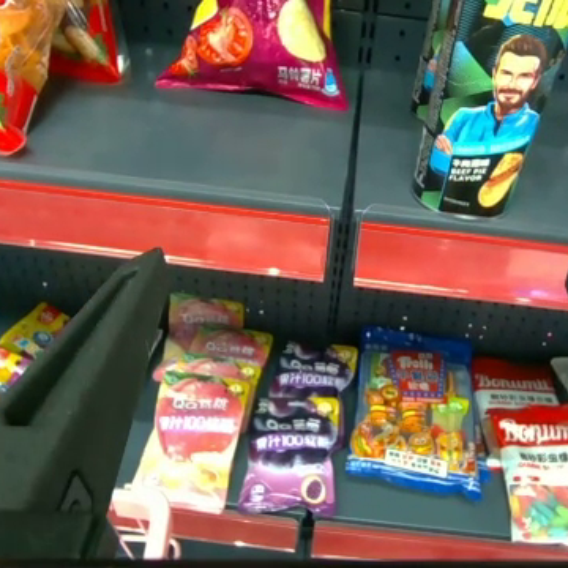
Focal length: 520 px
The estimated width of the candy bags is one hundred fifty-seven millimetres.
The camera sees the candy bags at a depth of six hundred fifty-nine millimetres.
